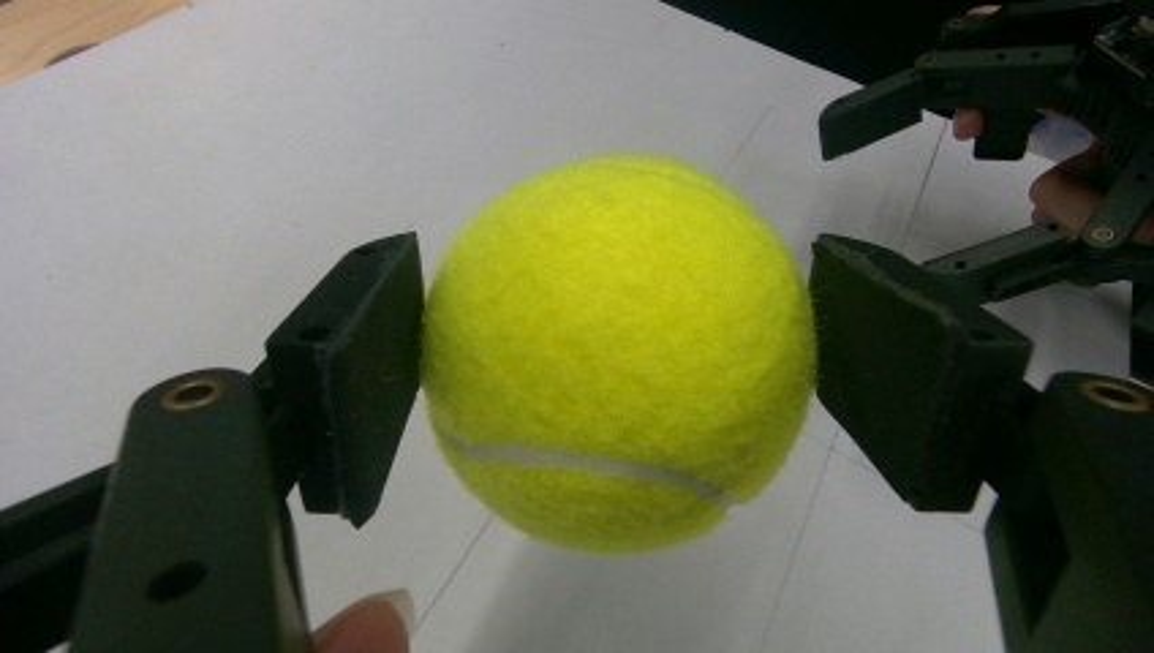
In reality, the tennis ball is 0.05m wide.
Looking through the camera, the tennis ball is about 0.07m away.
